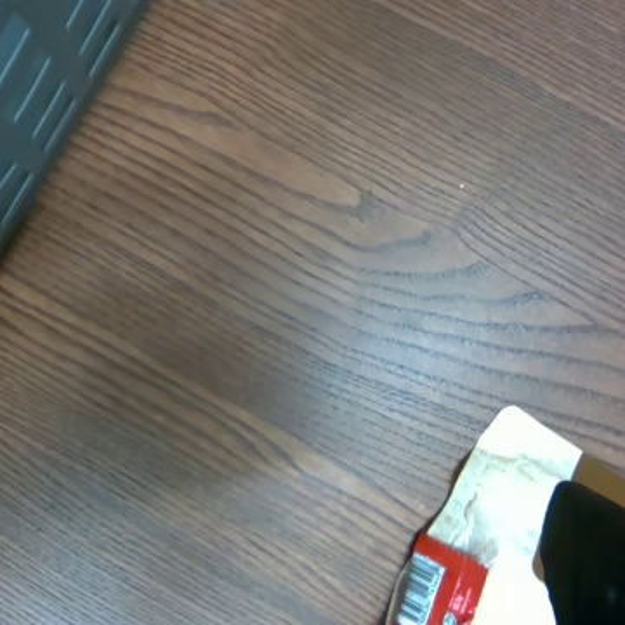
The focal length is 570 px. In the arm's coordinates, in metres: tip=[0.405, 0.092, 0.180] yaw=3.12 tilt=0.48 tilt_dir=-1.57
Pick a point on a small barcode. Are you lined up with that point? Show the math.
Small barcode: at (427, 572)
Spot straight below the gripper: (238, 392)
Gap right in the picture ≈ 0.091 m
Gap up in the picture ≈ -0.082 m
Picture right, in the arm's axes = (cos(yaw), sin(yaw)) = (cos(3.12), sin(3.12)) = (-1.000, 0.022)
Picture up, in the arm's axes = (-sin(yaw), cos(yaw)) = (-0.022, -1.000)
Move = gap right × picture right + gap up × picture up = 0.091 × (-1.000, 0.022) + (-0.082) × (-0.022, -1.000) = (-0.089, 0.084) m
Target = tip + move = (0.405, 0.092) + (-0.089, 0.084) = (0.316, 0.176) m
Length of the move = √((-0.089)² + 0.084²) = 0.122 m
Lined up (within 0.02 m)? 0.122 ≥ 0.02, so no
